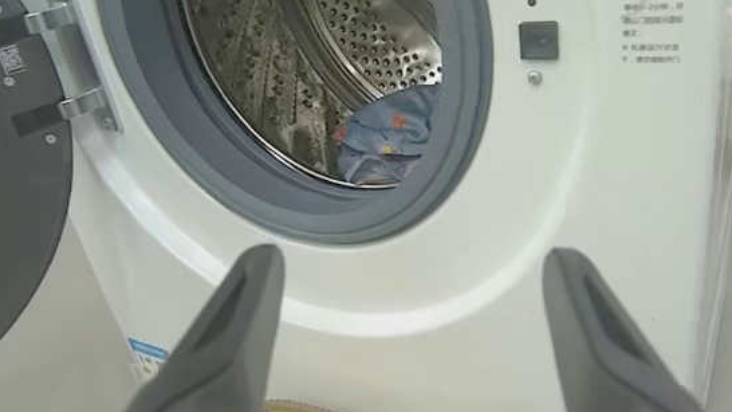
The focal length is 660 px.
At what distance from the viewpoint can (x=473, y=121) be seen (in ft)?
1.361

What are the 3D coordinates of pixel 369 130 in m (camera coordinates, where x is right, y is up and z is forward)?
(0.002, 0.075, 0.662)

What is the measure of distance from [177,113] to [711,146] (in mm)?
422

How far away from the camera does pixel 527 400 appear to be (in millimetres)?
488

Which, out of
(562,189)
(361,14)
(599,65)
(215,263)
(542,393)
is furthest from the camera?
(361,14)

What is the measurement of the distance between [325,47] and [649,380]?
2.828 feet

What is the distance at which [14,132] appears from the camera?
1.774 ft

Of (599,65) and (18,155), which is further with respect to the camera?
(18,155)

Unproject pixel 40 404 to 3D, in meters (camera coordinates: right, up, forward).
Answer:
(-0.435, -0.265, 0.889)

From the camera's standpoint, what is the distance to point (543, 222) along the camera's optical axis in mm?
421

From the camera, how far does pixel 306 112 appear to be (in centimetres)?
82.5

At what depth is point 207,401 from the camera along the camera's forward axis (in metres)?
0.078

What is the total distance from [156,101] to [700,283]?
0.435 metres

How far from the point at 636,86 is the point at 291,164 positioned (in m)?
0.360

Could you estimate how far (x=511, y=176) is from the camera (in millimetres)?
423

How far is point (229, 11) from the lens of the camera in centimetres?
78.9

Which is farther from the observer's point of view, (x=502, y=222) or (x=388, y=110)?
(x=388, y=110)

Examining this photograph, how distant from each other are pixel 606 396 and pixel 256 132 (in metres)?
0.585

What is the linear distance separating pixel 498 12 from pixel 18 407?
33.09 inches

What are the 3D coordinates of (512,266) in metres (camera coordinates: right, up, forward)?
(0.099, -0.041, 0.447)

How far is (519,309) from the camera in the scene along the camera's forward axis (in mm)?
447

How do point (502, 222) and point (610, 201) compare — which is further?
point (502, 222)

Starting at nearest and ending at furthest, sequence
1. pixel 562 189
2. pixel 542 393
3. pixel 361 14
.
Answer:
pixel 562 189
pixel 542 393
pixel 361 14
